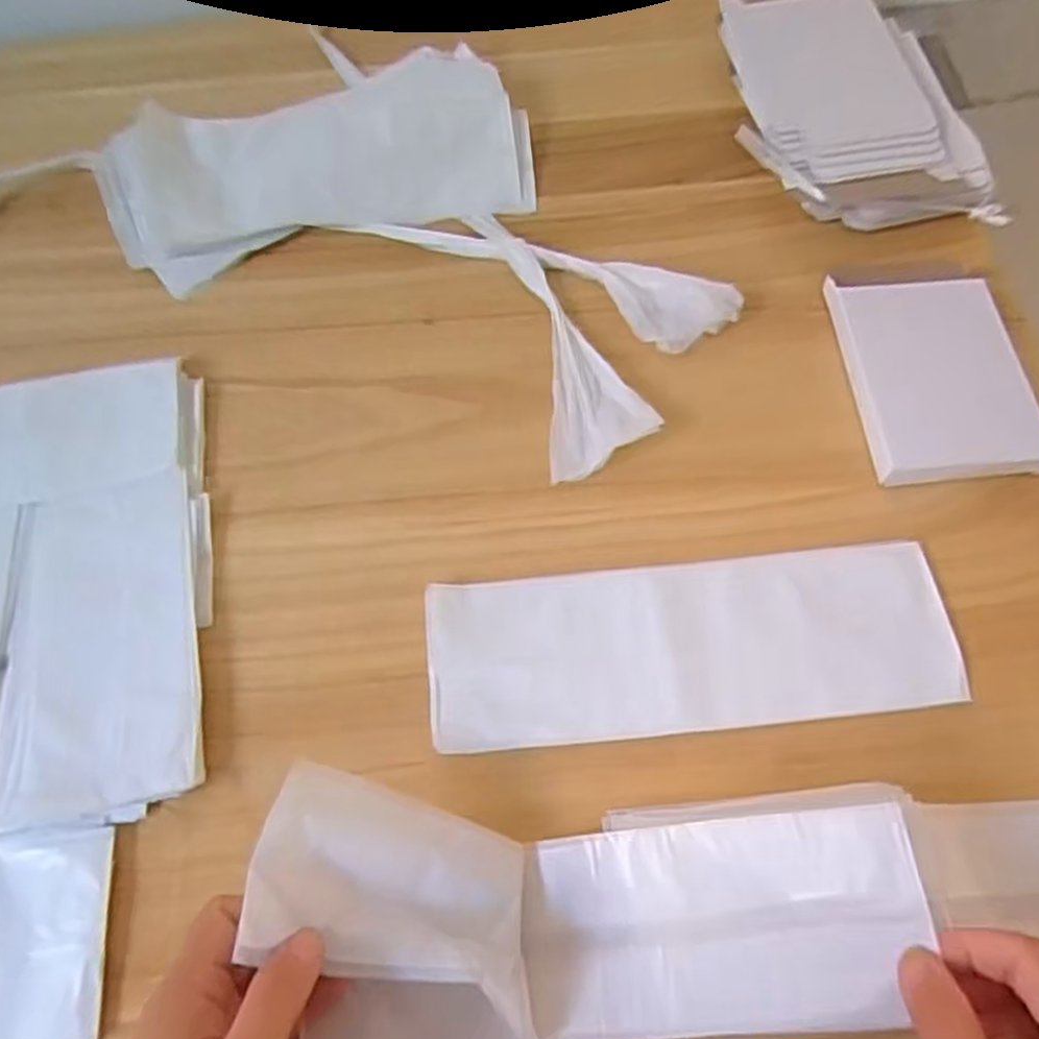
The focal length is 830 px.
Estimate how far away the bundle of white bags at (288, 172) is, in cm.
55.5
